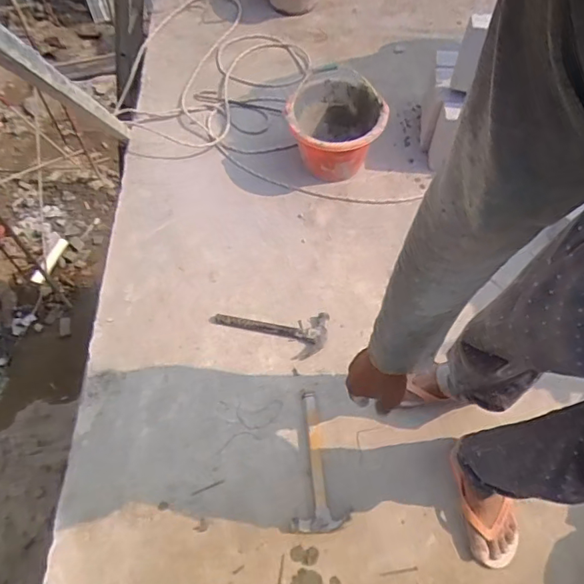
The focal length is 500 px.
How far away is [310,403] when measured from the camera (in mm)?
1206

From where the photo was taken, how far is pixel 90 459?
115.0 centimetres

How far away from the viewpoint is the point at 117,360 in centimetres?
127.9

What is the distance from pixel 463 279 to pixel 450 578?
823 mm

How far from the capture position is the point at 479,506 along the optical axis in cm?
102.1

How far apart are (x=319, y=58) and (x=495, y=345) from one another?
1579 millimetres

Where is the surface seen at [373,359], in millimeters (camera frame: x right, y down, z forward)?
(98, 81, 598)

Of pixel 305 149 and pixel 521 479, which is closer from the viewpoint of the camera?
pixel 521 479

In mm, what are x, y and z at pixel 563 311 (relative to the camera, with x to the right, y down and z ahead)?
(326, 23, 603)

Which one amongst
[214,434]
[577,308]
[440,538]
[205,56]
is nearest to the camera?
[577,308]

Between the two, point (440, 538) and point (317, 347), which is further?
point (317, 347)

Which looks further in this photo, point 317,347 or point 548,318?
point 317,347

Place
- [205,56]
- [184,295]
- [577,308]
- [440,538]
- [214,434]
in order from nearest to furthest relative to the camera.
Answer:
1. [577,308]
2. [440,538]
3. [214,434]
4. [184,295]
5. [205,56]

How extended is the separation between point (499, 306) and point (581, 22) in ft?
1.81

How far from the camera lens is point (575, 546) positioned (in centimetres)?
103.7

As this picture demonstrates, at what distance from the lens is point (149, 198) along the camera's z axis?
1.58 metres

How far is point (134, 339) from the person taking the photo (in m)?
1.30

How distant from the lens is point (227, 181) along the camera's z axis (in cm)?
160.8

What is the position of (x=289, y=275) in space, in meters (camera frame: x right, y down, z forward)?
(-0.008, -0.048, 1.414)

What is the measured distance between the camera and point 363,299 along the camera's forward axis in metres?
1.35

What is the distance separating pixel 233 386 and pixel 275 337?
168mm

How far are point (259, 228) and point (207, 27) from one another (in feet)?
3.71

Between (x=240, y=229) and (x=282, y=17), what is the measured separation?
1091mm
